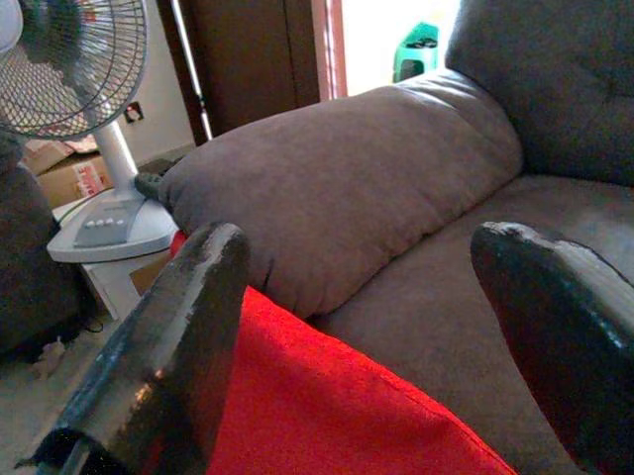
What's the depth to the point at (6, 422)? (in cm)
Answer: About 86 cm
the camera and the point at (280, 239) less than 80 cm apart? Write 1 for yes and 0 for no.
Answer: 1
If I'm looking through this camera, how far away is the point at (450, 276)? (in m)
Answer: About 0.44 m
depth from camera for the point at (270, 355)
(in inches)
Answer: About 13 in
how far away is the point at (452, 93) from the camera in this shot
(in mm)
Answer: About 657 mm
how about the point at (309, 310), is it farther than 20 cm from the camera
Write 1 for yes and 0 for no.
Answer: 1
